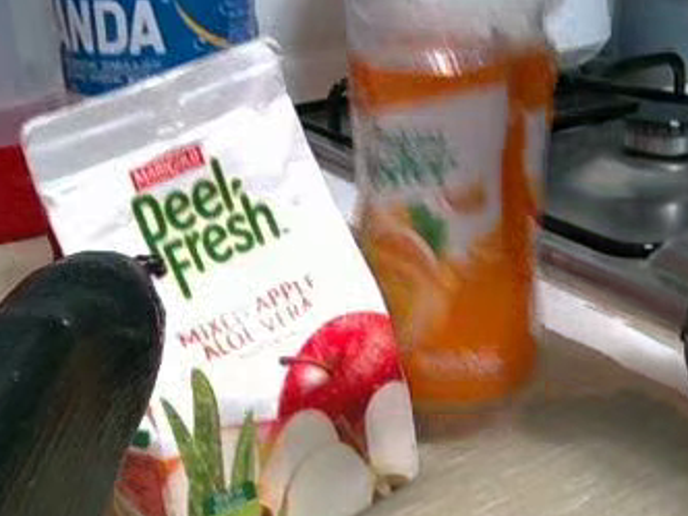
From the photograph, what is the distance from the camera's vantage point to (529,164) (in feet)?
0.69

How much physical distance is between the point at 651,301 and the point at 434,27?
15.2 cm

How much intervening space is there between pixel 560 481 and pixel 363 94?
10.9 cm

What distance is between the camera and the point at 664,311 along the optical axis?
29.2 centimetres

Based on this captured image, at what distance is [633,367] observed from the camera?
265 mm

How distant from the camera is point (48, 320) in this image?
0.07m

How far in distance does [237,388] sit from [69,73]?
118 millimetres

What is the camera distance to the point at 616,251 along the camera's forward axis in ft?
1.08

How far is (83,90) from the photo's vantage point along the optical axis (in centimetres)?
24.3

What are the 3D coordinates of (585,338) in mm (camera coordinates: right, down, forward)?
(82, 27, 285)

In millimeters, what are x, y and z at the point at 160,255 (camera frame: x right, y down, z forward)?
(-41, -1, 188)

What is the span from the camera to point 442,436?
233mm

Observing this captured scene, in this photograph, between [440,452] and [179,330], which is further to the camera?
[440,452]

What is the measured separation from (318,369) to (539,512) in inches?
2.52

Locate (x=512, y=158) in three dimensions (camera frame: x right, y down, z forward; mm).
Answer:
(42, -25, 207)

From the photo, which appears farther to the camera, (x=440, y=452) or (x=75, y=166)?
(x=440, y=452)

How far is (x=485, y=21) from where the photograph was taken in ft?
0.63

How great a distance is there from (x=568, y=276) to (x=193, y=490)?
19.8 cm

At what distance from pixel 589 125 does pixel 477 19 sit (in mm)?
302

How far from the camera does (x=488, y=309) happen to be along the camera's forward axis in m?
0.21

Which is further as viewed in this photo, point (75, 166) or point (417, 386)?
point (417, 386)
